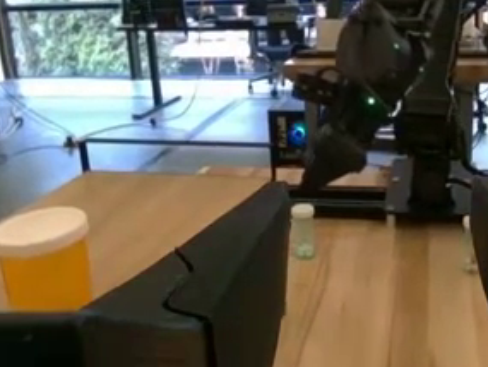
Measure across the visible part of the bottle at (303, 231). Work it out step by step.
True size: about 6.6 cm
Edge pixels: (303, 204), (303, 258)
Size in the image = 258 - 204 = 54 px
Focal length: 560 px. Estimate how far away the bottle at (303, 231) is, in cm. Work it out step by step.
Depth = focal length * true size / size in the image = 560 * 6.6 / 54 = 68.4 cm
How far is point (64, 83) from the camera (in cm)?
446.5
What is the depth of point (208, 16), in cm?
402.5
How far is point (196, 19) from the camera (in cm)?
401.2
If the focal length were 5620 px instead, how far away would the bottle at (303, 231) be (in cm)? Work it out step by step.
Depth = focal length * true size / size in the image = 5620 * 6.6 / 54 = 686.9 cm
